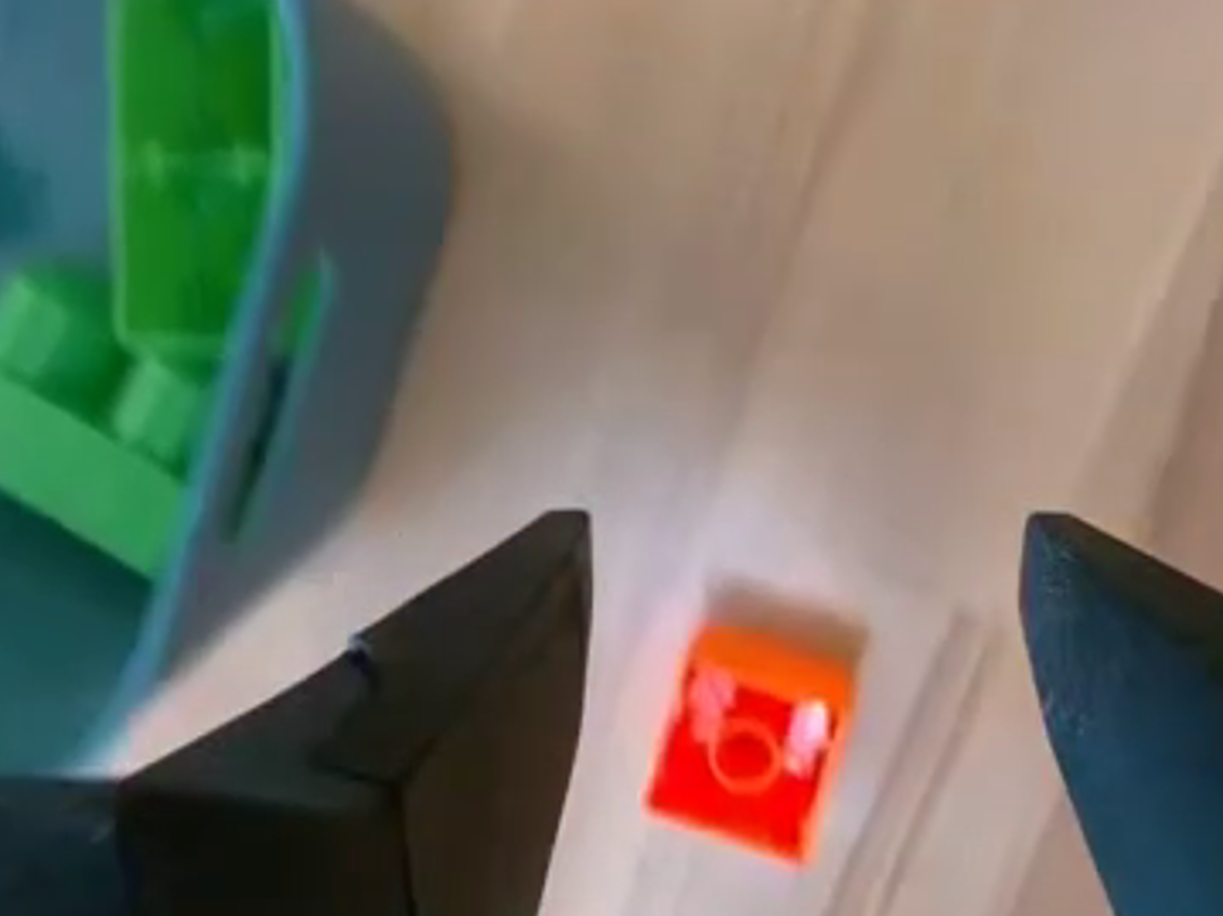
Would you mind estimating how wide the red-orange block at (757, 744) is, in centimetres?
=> About 3.0 cm.
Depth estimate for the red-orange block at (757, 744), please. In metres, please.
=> It's roughly 0.202 m from the lens.
